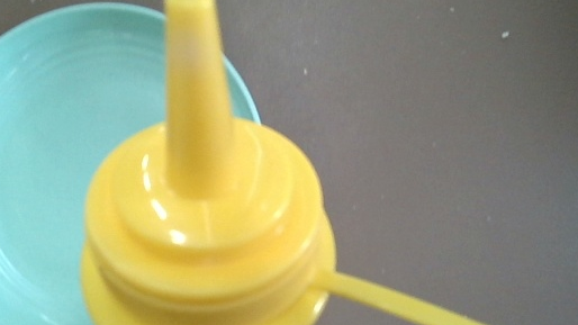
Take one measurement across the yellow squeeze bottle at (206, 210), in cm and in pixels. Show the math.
Actual span ≈ 7.6 cm
Edges: (82, 282), (303, 154)
Span in the image = sqrt((303 - 82)^2 + (282 - 154)^2) = 255 px
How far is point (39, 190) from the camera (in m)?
0.263
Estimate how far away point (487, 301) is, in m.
0.247
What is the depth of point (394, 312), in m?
0.248
